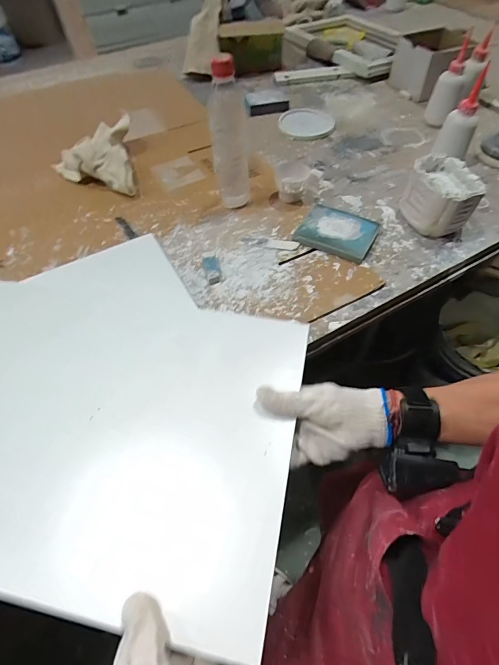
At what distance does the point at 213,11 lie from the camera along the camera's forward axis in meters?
0.854

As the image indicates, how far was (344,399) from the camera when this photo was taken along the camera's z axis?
14.58 inches

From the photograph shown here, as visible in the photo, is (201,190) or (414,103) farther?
(414,103)

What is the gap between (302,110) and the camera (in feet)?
2.778

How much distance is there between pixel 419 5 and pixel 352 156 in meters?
1.005

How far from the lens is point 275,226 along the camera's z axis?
626mm

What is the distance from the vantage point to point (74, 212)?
26.22 inches

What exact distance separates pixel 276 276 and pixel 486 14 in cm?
140.7

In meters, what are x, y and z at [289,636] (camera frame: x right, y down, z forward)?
(0.047, 0.357, 0.422)

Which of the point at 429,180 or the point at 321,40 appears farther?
the point at 321,40

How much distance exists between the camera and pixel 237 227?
2.053 ft

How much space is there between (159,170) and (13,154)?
1.109 ft

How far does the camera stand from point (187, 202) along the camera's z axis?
66.8cm

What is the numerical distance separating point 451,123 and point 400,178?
120 millimetres

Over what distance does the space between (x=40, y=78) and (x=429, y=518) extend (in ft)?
4.421

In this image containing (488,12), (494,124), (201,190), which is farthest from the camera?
(488,12)

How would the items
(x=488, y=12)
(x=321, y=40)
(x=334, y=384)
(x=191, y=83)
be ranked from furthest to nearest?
1. (x=488, y=12)
2. (x=321, y=40)
3. (x=191, y=83)
4. (x=334, y=384)

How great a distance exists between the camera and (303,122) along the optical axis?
0.864 m

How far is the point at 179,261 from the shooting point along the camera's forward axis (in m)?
0.584

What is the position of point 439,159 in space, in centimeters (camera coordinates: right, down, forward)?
(31.4, -28.5, 59.4)

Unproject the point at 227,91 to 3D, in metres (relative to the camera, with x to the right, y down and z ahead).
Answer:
(-0.031, -0.348, 0.521)

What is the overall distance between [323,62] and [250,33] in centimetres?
21.2

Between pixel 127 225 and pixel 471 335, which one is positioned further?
pixel 471 335
